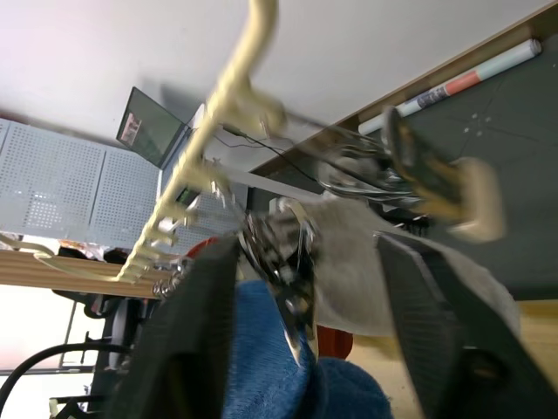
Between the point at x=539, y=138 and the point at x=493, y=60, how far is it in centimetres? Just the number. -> 27.0
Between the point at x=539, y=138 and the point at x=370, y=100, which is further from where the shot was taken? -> point at x=370, y=100
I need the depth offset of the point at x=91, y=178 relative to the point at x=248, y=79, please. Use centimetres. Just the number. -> 137.4
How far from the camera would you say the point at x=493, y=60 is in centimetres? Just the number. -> 96.0
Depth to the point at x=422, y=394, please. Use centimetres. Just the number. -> 7.3
